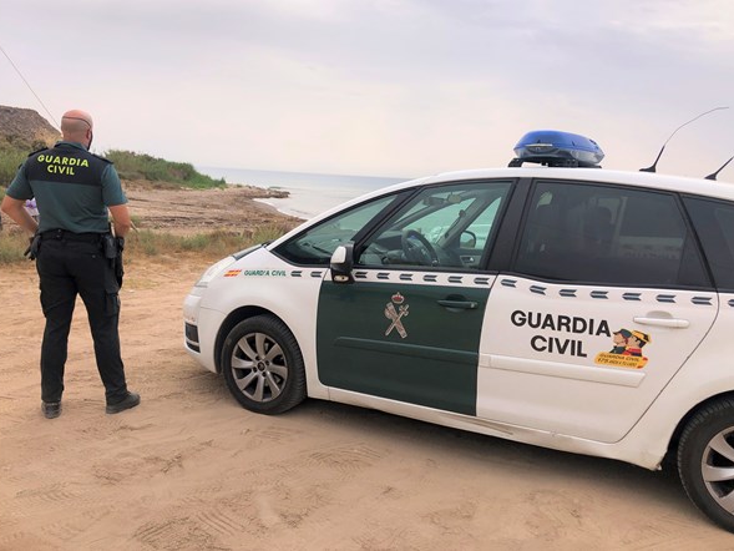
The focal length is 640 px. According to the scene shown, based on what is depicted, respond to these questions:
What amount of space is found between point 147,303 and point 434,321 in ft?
16.9

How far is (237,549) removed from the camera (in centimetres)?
285

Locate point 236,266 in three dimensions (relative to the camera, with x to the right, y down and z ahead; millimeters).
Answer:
(-928, -66, 4545)

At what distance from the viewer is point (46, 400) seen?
4220 millimetres

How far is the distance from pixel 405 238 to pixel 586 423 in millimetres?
1491

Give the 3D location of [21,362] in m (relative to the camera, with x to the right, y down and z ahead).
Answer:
(-2.85, 0.72, 5.27)

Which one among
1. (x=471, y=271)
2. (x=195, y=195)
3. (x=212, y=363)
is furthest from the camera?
(x=195, y=195)

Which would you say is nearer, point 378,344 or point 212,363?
point 378,344

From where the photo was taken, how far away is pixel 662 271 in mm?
3211

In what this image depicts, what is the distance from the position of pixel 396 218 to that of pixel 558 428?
1.55 meters

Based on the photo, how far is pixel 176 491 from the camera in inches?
130

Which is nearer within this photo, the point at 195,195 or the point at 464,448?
the point at 464,448

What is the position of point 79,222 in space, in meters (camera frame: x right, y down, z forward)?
(-1.83, -0.34, 4.06)

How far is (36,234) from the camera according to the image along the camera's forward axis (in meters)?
4.13

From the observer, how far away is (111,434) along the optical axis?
3.99 meters

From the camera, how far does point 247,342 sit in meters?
4.39

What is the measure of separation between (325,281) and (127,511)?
1.71 m

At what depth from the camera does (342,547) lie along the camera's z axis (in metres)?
2.89

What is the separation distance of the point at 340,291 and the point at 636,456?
1.87 m

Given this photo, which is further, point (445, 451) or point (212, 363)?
point (212, 363)

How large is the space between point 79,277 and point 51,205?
485mm

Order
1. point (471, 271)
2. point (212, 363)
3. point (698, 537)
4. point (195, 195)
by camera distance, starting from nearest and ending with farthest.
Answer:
point (698, 537) < point (471, 271) < point (212, 363) < point (195, 195)

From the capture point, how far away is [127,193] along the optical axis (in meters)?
28.2
